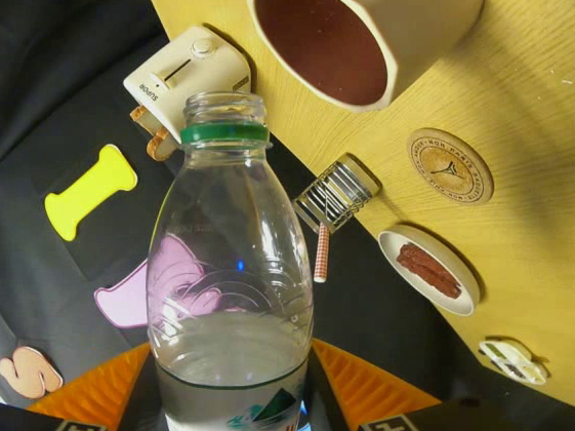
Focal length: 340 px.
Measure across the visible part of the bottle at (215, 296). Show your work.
True span ≈ 5.6 cm
Edge pixels: (146, 296), (312, 296)
Span in pixels = 312 - 146 = 166 px
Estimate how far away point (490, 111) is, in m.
0.173
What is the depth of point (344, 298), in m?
0.653
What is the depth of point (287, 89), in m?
0.418
